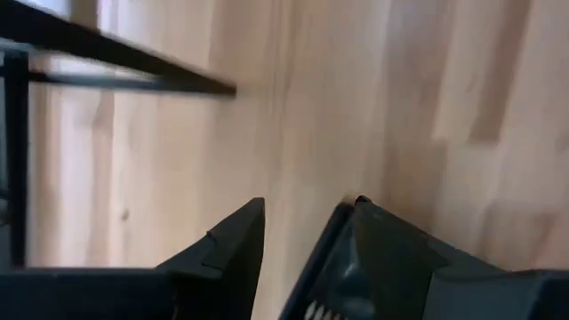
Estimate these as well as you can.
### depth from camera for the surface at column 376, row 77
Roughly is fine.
Looks like 8 in.

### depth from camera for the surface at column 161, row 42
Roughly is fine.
Looks like 10 in.

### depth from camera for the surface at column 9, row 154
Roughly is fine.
Looks like 11 in.

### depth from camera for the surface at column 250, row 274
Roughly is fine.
Looks like 3 in.

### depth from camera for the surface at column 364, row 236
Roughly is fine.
Looks like 4 in.

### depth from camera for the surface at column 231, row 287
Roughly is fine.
Looks like 2 in.

